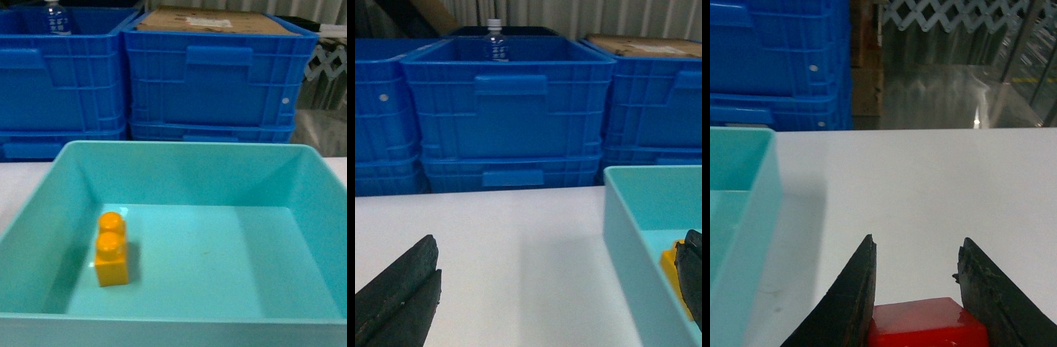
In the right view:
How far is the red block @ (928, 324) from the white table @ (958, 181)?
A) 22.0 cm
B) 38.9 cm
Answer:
B
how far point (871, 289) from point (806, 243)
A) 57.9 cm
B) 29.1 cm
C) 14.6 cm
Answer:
B
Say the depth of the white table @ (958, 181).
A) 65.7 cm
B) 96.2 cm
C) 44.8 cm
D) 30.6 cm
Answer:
C
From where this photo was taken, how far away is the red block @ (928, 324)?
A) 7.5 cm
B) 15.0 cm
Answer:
A
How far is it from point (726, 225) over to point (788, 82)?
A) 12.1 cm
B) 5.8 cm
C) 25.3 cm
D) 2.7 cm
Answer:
C
